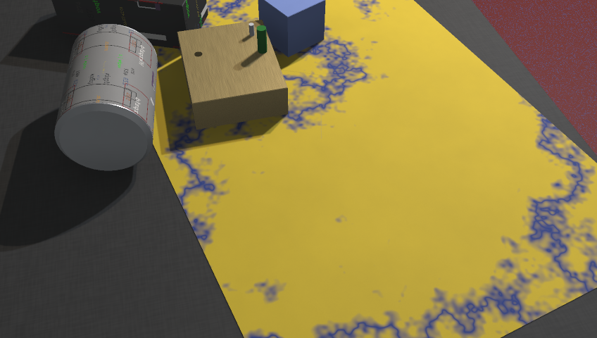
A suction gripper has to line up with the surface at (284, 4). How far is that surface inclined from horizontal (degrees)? 0
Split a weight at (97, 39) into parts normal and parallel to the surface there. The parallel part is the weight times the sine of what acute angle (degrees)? 8
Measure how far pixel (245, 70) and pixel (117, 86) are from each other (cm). 12.2
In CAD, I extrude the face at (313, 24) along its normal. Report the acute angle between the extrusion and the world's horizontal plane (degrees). 0
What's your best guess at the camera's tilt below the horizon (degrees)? 48
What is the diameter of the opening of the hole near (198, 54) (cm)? 0.8
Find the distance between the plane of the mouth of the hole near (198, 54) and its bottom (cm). 0.5
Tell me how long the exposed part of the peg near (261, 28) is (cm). 2.5
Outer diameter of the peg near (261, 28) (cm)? 0.9
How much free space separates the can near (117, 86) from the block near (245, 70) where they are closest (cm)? 2.2
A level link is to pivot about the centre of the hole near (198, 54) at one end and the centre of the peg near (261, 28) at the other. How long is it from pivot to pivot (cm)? 5.9
